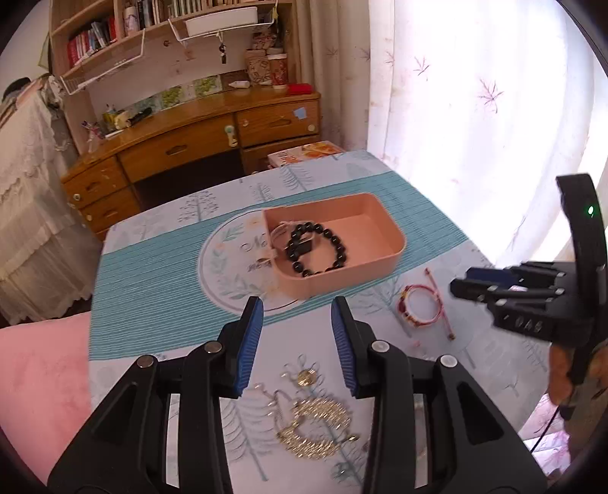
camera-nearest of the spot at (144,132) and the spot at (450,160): The spot at (450,160)
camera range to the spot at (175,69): 35.0 inches
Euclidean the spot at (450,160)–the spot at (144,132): 39.4 inches
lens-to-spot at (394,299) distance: 10.8 inches
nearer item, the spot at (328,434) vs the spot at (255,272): The spot at (328,434)
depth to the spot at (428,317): 9.8 inches
